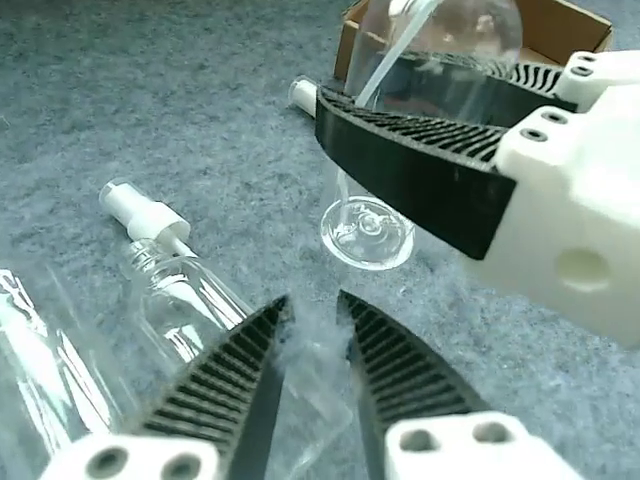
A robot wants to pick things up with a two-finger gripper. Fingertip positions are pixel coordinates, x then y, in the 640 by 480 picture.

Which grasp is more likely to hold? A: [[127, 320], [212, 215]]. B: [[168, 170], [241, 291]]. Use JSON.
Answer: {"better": "A", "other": "slips"}

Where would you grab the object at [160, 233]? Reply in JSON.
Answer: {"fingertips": [[99, 261], [209, 221]]}

